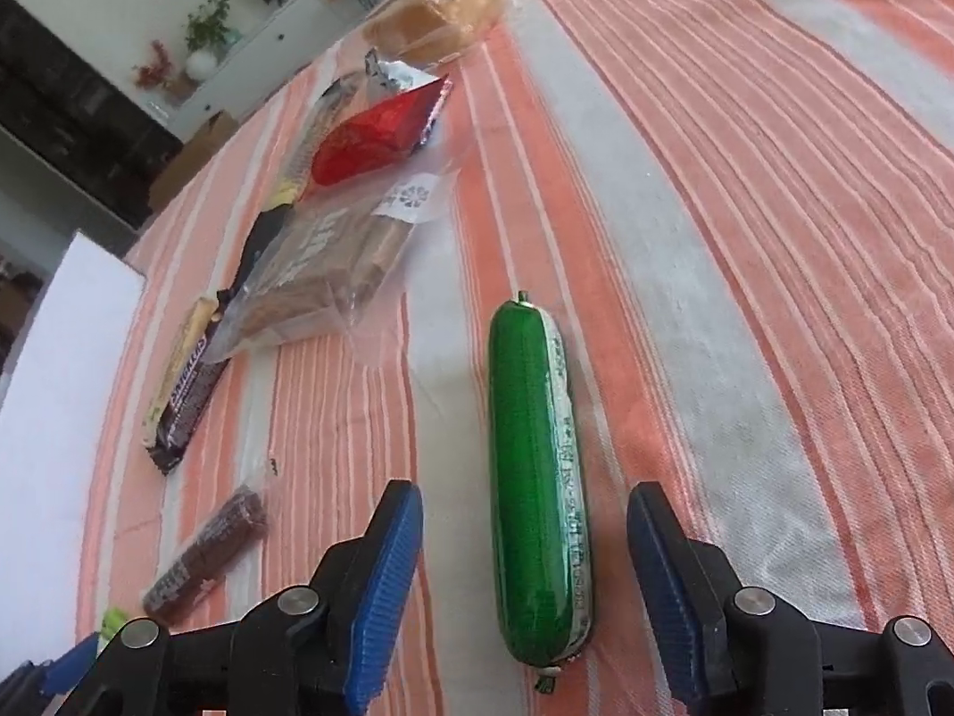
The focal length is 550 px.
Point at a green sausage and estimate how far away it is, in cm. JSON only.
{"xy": [537, 502], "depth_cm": 12.1}
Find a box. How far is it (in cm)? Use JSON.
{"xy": [220, 127], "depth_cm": 245.7}
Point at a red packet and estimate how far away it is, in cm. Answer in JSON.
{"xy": [384, 135], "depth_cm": 22.5}
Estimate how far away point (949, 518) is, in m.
0.085
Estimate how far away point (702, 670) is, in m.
0.066
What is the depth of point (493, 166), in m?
0.226
